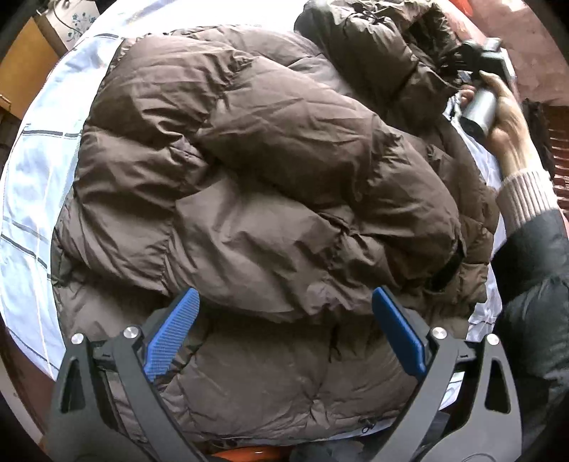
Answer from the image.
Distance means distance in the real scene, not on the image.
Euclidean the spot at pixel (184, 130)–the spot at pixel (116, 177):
2.5 inches
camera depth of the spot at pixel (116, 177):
4.9 inches
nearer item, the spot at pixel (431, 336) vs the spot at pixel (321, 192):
the spot at pixel (431, 336)
